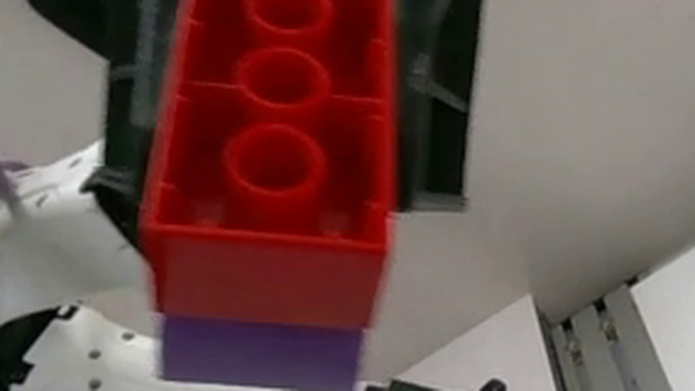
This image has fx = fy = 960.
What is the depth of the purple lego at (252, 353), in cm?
14.7
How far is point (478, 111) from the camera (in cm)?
69.1
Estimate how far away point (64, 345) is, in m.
0.515
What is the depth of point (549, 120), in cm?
69.1
